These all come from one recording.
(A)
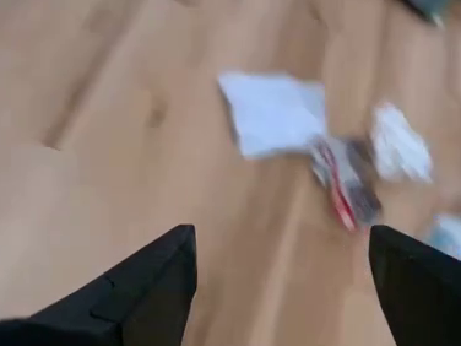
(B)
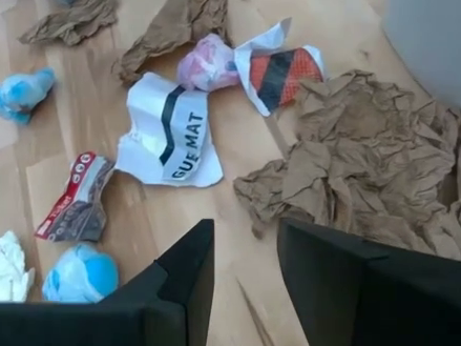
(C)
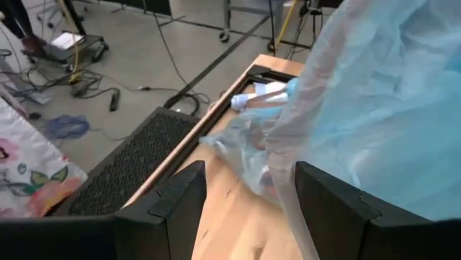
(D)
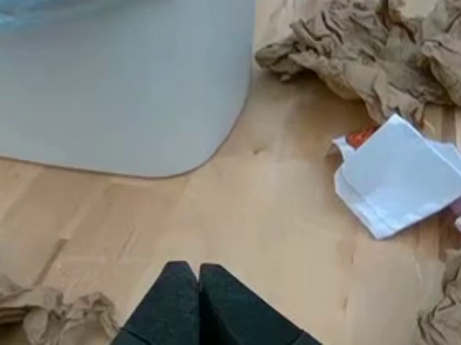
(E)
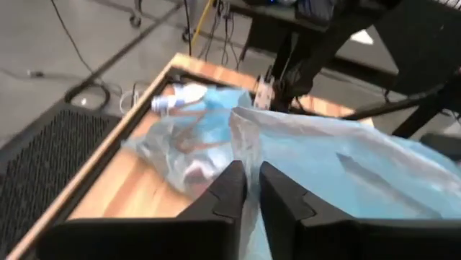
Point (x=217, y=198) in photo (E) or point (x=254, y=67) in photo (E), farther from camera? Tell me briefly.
Probably point (x=254, y=67) in photo (E).
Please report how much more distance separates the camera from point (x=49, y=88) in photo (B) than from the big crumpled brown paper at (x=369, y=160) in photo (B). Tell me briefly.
Just about 0.086m.
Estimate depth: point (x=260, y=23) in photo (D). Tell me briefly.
Maybe 0.451m.
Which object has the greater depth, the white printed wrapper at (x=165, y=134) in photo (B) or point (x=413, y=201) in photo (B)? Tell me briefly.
Probably the white printed wrapper at (x=165, y=134) in photo (B).
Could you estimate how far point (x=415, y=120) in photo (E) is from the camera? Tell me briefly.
About 0.615m from the camera.
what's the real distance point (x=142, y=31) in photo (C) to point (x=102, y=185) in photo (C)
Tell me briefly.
Looks like 2.958m.
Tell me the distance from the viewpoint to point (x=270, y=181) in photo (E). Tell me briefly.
Around 0.083m.
